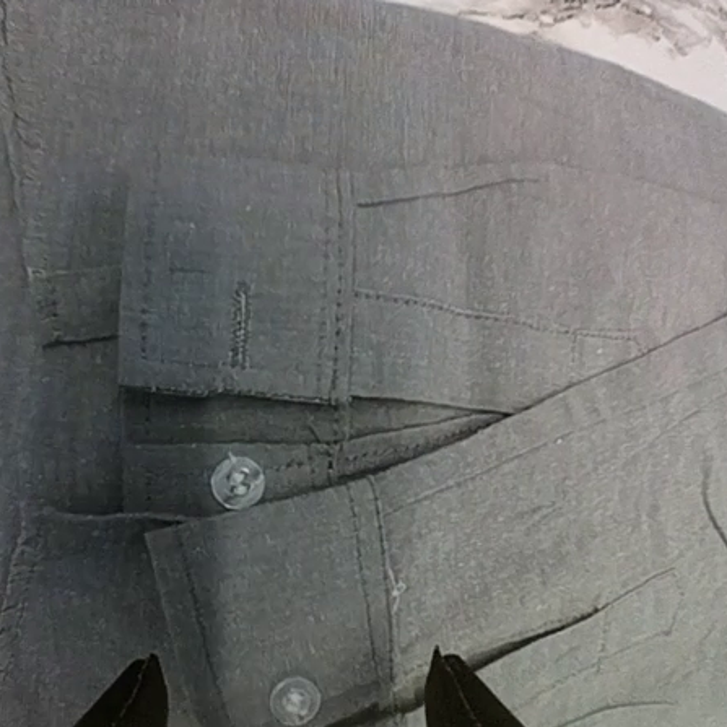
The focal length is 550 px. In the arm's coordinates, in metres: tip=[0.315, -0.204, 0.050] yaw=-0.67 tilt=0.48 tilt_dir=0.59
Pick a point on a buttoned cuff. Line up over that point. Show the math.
Buttoned cuff: at (265, 602)
Going straight down, the gripper lands at: (280, 636)
Error right in the picture ~ -0.003 m
Error up in the picture ~ 0.009 m
Picture right, in the arm's axes = (cos(yaw), sin(yaw)) = (cos(-0.67), sin(-0.67)) = (0.784, -0.621)
Picture up, in the arm's axes = (-sin(yaw), cos(yaw)) = (0.621, 0.784)
Move = error right * picture right + error up * picture up = -0.003 * (0.784, -0.621) + 0.009 * (0.621, 0.784) = (0.003, 0.009) m
New position = tip + move = (0.315, -0.204) + (0.003, 0.009) = (0.318, -0.195) m
Distance to move = sqrt(0.003**2 + 0.009**2) = 0.009 m
Lined up to begin with (within 0.02 m)? 0.009 < 0.02, so yes
